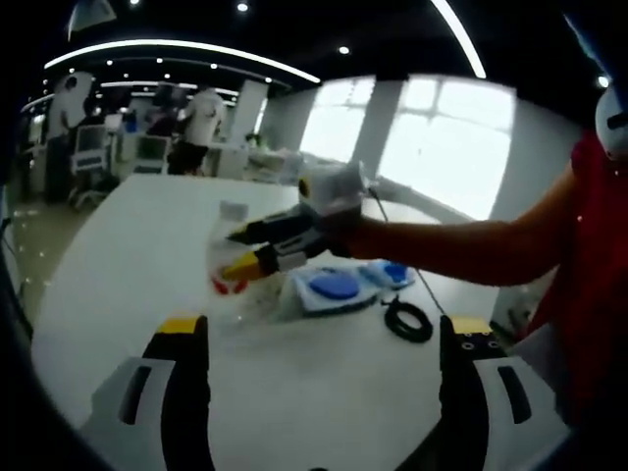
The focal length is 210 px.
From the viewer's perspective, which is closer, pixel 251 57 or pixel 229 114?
pixel 251 57

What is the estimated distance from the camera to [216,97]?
1954mm

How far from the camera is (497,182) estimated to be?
1659 mm

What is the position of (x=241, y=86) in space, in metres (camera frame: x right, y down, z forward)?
(-2.159, -3.834, 4.298)

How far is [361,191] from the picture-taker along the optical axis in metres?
0.24

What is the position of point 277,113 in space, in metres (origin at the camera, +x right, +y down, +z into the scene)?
(-1.342, -3.457, 5.376)

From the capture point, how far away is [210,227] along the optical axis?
48.8cm

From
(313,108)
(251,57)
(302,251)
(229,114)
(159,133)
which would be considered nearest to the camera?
(302,251)

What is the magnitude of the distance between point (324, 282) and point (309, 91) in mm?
5256

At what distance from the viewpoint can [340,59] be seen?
3.13 meters

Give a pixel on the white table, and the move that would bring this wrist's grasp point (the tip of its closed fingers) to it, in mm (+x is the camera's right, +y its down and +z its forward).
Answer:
(147, 246), offset (-362, -16, 195)

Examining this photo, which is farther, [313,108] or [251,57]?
[313,108]

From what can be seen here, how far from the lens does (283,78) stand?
4270mm

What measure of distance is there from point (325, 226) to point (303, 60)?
15.759 feet

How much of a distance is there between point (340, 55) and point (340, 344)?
4477mm

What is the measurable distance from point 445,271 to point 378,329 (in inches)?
6.78

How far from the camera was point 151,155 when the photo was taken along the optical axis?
1583mm

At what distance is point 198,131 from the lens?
1.96 m
